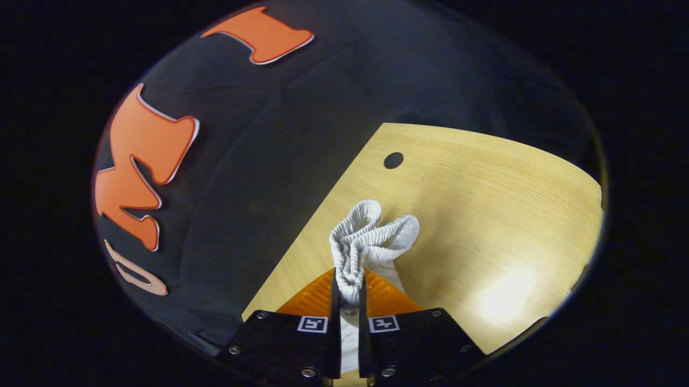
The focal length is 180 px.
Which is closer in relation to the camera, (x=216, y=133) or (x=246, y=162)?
(x=216, y=133)

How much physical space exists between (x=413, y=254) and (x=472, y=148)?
269mm

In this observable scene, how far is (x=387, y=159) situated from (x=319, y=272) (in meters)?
0.357

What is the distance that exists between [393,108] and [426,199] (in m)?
0.467

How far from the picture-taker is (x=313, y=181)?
542 millimetres

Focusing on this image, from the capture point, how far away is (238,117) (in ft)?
1.069

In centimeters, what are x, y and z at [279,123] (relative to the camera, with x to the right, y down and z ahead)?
(-18.1, -23.0, 40.7)

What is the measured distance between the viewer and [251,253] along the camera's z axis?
47.4 centimetres

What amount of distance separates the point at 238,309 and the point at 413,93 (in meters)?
1.191

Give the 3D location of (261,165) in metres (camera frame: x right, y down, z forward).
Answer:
(-0.233, -0.102, 0.430)

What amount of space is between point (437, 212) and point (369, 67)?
1.931 ft

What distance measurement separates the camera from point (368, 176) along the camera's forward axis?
0.442 meters

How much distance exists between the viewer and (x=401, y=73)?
442mm

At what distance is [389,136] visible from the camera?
19.04 inches

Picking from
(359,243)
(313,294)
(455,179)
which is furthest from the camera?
(455,179)

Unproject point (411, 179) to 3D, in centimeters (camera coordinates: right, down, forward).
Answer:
(13.8, -4.3, 34.1)

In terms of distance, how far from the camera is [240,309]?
468 millimetres

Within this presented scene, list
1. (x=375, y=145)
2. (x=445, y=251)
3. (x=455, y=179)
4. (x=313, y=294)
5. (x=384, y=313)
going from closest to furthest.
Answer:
(x=384, y=313) → (x=313, y=294) → (x=445, y=251) → (x=455, y=179) → (x=375, y=145)

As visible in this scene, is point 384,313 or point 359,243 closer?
point 384,313

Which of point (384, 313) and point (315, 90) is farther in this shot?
point (315, 90)

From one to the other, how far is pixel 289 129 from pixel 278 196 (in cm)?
22.6

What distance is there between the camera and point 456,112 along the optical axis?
0.486 meters

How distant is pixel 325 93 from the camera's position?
0.434 metres
